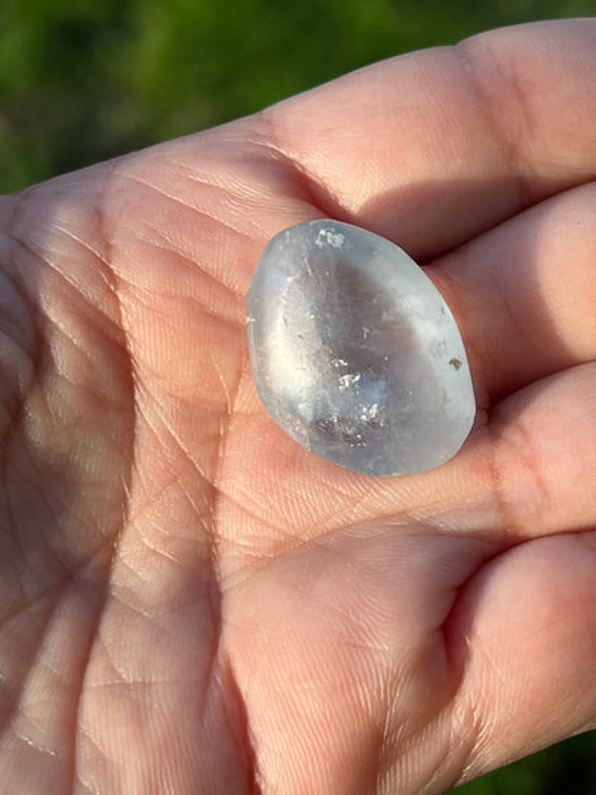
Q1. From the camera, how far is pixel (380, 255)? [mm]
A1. About 154 millimeters from the camera.

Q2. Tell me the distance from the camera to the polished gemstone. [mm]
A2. Somewhere near 151 millimeters.

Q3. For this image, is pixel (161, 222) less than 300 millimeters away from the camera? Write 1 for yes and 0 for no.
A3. 1

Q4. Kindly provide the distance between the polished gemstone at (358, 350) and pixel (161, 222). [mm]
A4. It's about 30 millimeters.

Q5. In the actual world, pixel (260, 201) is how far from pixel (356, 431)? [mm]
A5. 32 millimeters

